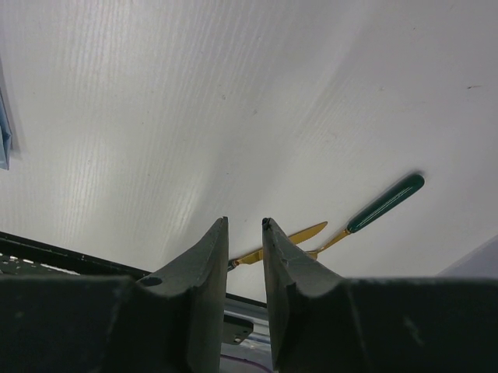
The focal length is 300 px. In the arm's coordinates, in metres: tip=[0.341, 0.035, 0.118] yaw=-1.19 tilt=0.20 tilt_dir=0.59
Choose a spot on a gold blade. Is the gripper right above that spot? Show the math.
Gold blade: pixel (310, 232)
Going straight down, the gripper lands at: (251, 120)
Gap right in the picture ≈ 0.060 m
Gap up in the picture ≈ -0.124 m
Picture right, in the arm's axes = (cos(yaw), sin(yaw)) = (cos(-1.19), sin(-1.19)) = (0.372, -0.928)
Picture up, in the arm's axes = (-sin(yaw), cos(yaw)) = (0.928, 0.372)
Move = gap right × picture right + gap up × picture up = 0.060 × (0.372, -0.928) + (-0.124) × (0.928, 0.372) = (-0.093, -0.102) m
Goal = tip + move = (0.341, 0.035) + (-0.093, -0.102) = (0.248, -0.067) m
Length of the move = √((-0.093)² + (-0.102)²) = 0.138 m
Lined up (within 0.02 m)? 0.138 ≥ 0.02, so no
